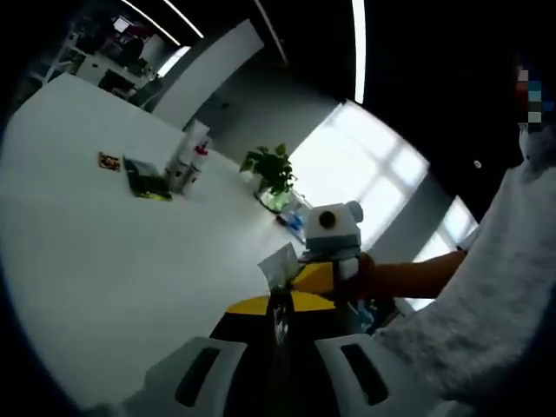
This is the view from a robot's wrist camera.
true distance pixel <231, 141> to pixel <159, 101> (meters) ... 1.46
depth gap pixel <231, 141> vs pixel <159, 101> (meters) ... 1.09
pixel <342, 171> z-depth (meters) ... 2.49
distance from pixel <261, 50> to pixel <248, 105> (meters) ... 1.42
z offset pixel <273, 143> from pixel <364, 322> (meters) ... 1.66
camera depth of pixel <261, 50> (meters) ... 2.77
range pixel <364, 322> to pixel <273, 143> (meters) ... 2.64
